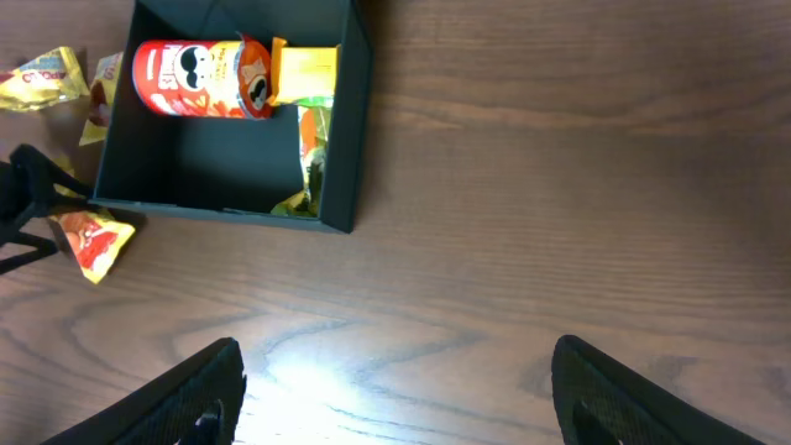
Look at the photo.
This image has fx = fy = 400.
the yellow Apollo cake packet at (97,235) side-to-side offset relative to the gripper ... Left by 10.9 inches.
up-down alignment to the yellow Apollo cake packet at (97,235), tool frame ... Down by 3.8 inches.
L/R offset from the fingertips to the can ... Left by 6.4 inches.
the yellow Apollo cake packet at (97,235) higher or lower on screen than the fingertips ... Higher.
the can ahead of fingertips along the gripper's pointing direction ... 10.9 inches.
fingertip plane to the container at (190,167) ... 12.2 inches.
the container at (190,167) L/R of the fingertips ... Left.
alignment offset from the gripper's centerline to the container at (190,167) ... Left by 7.9 inches, then down by 1.8 inches.
